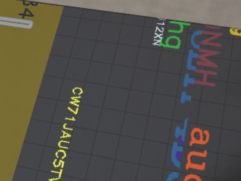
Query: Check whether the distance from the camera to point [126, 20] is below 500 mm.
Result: yes
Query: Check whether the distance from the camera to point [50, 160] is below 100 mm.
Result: no
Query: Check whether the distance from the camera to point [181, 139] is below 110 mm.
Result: no
